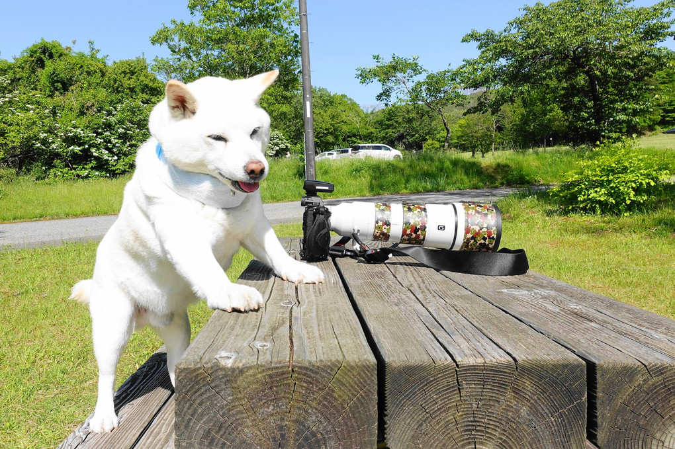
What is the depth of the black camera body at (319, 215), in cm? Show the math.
Opposite edges: (318, 180), (312, 261)
True size ~ 34.9 cm
Size in the image = sqrt((318 - 312)**2 + (261 - 180)**2) = 81 px
Focal length ~ 440 px
Depth = focal length * true size / size in the image = 440 * 34.9 / 81 = 189.6 cm
